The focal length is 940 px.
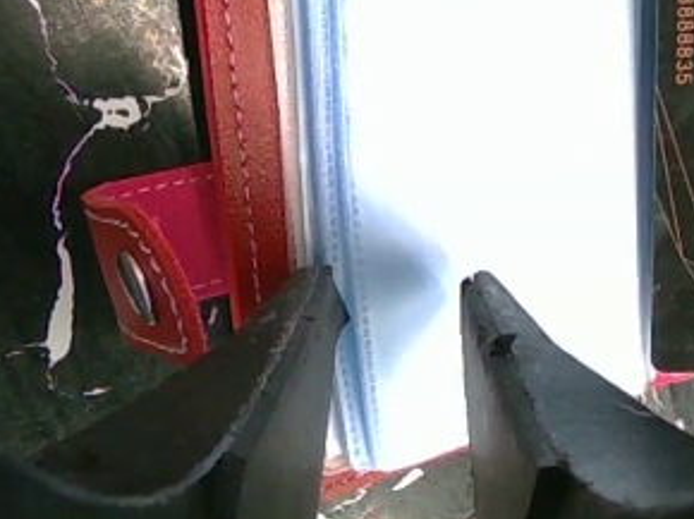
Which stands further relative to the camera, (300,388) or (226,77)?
(226,77)

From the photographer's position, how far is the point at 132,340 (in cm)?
14.5

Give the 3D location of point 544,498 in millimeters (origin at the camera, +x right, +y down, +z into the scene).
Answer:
(14, 17, 66)

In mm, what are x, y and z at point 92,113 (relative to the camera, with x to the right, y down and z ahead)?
(-37, -21, 136)

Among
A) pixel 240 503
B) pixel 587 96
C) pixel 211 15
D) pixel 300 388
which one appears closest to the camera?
pixel 240 503

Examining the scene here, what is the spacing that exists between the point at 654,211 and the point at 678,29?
33 millimetres

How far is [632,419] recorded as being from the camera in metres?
0.09

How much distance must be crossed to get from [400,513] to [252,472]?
109 millimetres

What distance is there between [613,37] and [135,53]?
7.8 cm

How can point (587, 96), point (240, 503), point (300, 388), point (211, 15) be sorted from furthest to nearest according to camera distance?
point (587, 96) > point (211, 15) > point (300, 388) > point (240, 503)

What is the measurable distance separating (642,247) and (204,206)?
0.08 meters

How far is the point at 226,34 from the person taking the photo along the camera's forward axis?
0.435ft

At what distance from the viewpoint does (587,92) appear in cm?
15.4

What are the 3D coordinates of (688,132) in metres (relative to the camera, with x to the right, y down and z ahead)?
(0.059, -0.022, 0.157)

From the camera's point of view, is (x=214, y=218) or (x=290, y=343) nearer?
(x=290, y=343)

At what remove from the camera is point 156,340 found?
0.454 feet

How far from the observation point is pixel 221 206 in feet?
0.46

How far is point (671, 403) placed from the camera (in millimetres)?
199

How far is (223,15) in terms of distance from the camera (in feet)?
0.43

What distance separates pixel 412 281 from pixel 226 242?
3.1 cm

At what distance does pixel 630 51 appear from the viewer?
0.510ft

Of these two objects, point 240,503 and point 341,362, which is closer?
point 240,503

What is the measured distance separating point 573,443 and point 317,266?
0.07 meters
